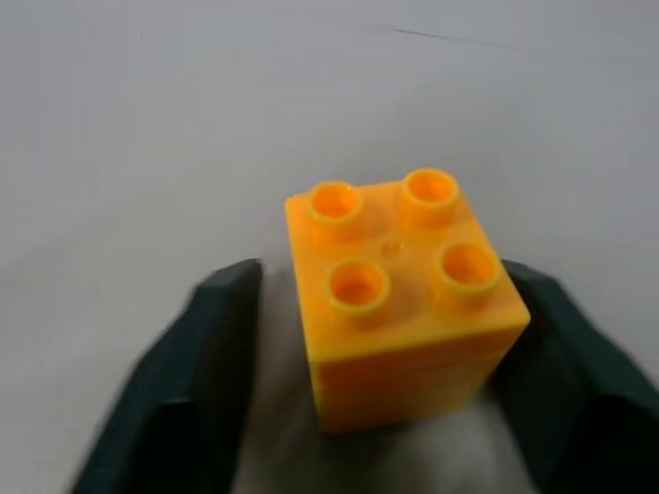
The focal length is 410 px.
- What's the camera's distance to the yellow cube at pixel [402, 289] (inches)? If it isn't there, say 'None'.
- Roughly 2.6 in
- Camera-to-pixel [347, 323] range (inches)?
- Roughly 2.4 in
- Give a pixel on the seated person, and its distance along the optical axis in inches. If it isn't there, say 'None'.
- None
